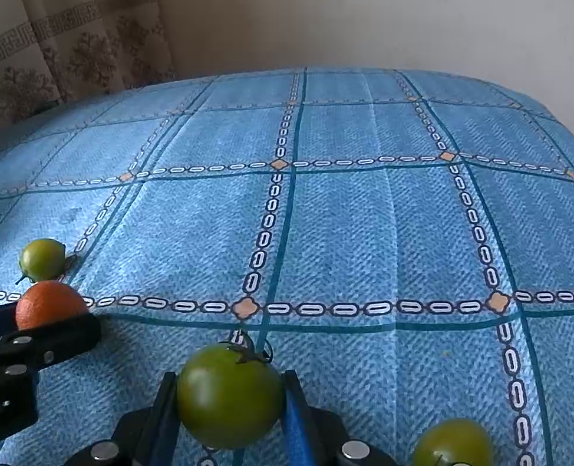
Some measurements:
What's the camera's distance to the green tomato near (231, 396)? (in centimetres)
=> 9.2 cm.
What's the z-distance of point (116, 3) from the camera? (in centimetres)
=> 83.2 cm.
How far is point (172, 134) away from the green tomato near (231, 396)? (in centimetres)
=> 28.7 cm.
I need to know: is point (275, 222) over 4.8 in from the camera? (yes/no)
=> Yes.
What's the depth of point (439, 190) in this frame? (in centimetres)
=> 22.6 cm.
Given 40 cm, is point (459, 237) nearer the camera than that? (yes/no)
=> Yes.
